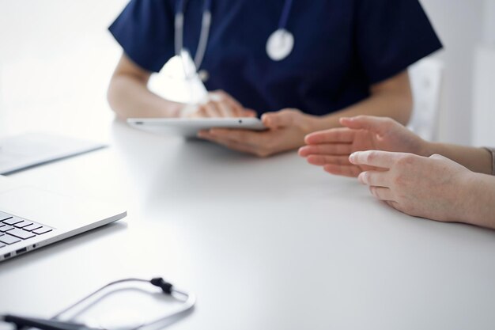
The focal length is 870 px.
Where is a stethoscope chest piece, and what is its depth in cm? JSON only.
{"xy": [280, 44], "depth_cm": 151.2}
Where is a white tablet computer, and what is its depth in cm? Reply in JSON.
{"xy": [194, 125], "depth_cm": 126.3}
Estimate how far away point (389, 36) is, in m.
1.47
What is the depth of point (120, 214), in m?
1.05
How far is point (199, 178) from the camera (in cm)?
121.5
